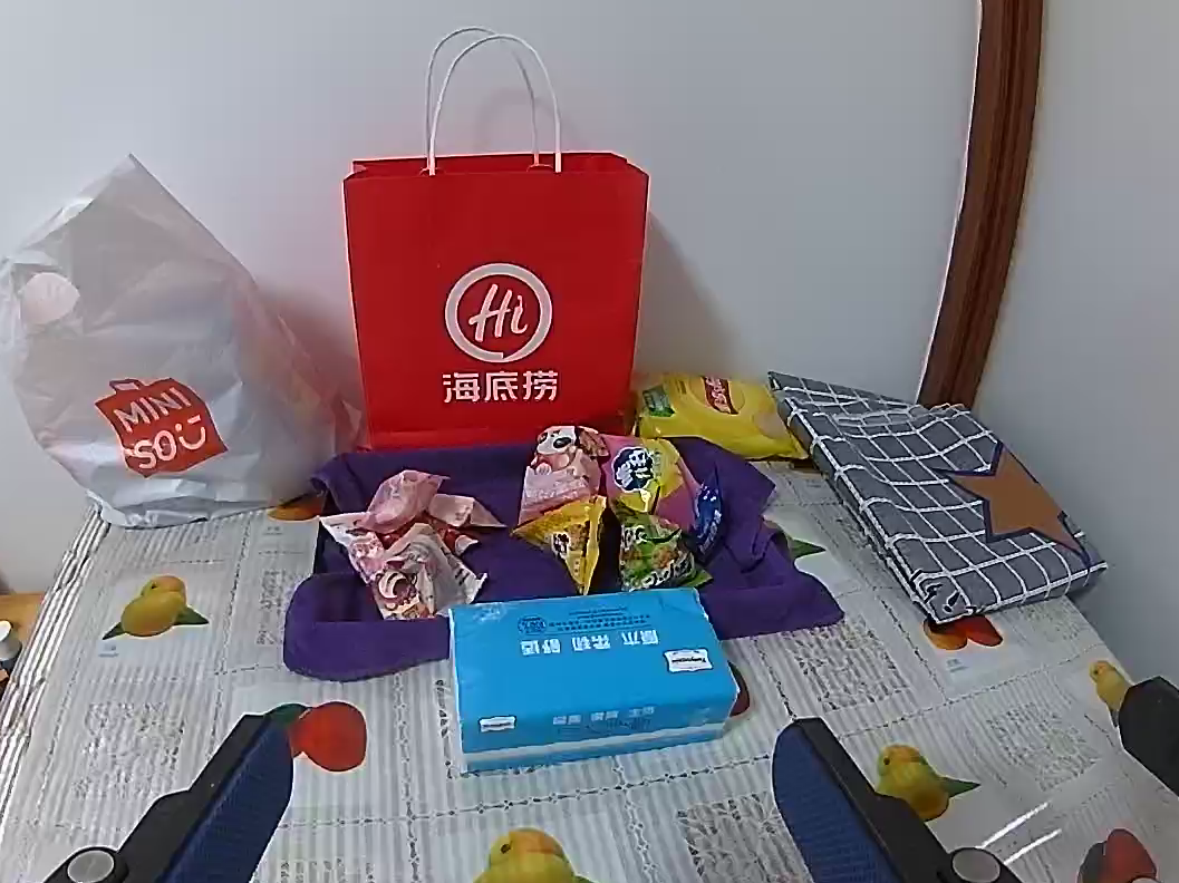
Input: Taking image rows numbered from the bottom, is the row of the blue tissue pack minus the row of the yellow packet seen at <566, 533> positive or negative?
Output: negative
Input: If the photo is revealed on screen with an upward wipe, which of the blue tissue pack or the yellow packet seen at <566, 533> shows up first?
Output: the blue tissue pack
